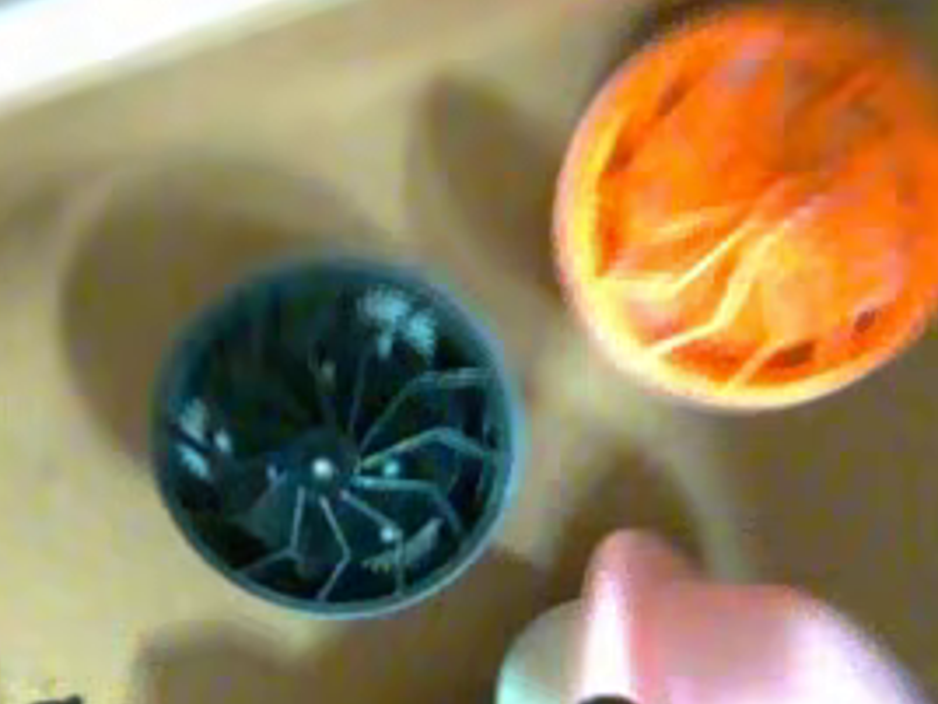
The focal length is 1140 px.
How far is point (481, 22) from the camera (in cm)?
17.0
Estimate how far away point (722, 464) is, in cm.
17.6
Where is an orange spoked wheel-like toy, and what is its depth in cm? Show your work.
Position in the image: (768, 183)
Opposite edges: (763, 5), (763, 408)
Apparent size = 408 - 5 = 403 px
Actual size ≈ 5.3 cm
Distance from the camera = focal length × actual size / apparent size = 1140 × 5.3 / 403 = 15.0 cm
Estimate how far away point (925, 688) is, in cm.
17.8
